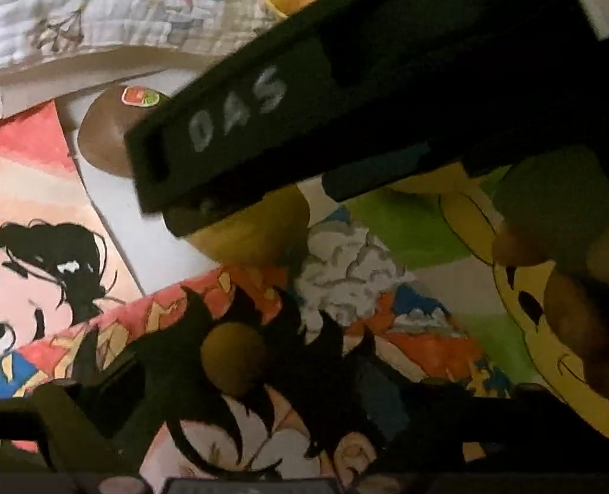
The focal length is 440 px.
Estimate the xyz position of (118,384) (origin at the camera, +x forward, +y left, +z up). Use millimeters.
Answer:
(119, 55, -42)

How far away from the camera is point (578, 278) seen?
3.75 inches

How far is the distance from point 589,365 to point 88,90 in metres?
0.305

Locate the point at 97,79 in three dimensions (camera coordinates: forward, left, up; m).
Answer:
(0.247, 0.132, 0.111)

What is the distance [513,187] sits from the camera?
0.348 feet

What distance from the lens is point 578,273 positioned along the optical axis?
0.308ft

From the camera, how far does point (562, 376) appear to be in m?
0.222

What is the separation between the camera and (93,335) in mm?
178

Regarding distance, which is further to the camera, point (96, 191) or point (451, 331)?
point (96, 191)

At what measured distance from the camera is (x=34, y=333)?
6.69 inches

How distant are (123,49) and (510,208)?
0.243 meters

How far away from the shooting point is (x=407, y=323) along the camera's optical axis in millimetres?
215

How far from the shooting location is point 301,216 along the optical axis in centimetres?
20.8

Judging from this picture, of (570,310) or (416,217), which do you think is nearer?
(570,310)

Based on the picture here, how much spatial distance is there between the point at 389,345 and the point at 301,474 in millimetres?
77

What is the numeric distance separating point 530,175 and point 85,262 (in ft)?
0.650

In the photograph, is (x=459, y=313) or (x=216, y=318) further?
(x=459, y=313)
